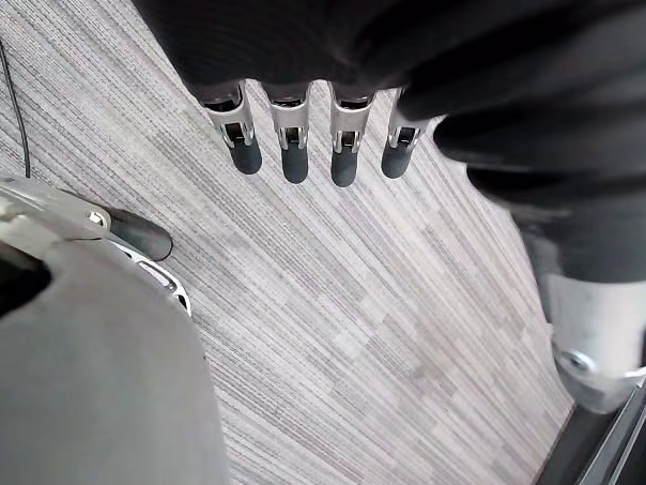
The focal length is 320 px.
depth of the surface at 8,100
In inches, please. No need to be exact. Somewhere near 18 in.
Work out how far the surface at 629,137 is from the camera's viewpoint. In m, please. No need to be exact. Depth: 0.05 m.
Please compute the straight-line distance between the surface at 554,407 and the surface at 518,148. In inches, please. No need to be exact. My estimate is 53 in.
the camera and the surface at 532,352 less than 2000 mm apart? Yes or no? Yes
